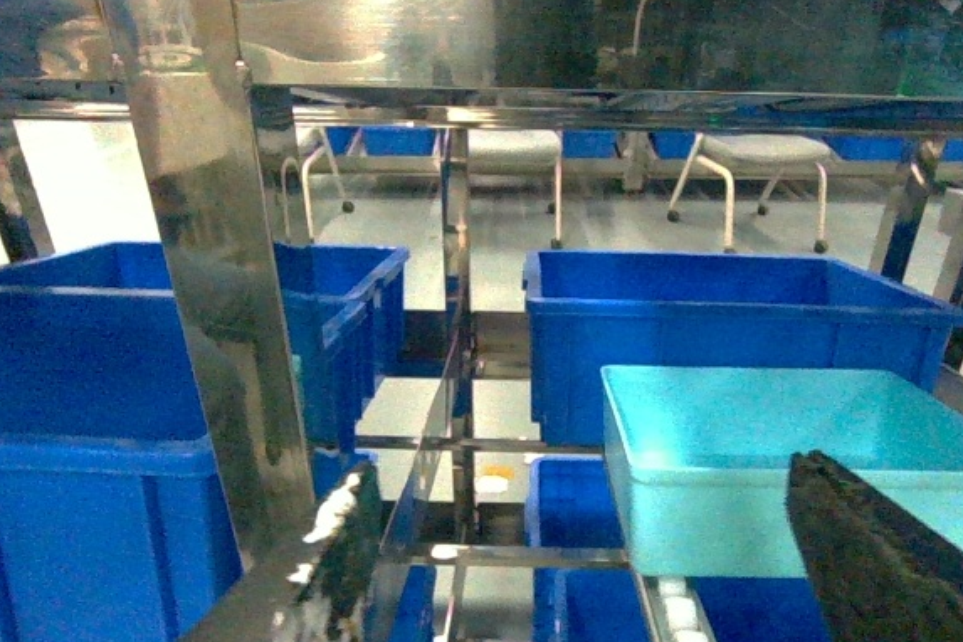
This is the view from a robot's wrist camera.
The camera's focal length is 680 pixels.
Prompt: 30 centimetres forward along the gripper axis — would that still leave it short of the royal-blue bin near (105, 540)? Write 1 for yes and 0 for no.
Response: 0

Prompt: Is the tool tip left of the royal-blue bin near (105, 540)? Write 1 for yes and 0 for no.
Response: 0

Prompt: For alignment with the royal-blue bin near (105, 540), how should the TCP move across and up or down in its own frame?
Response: 24.9 centimetres to the left / 23.1 centimetres down

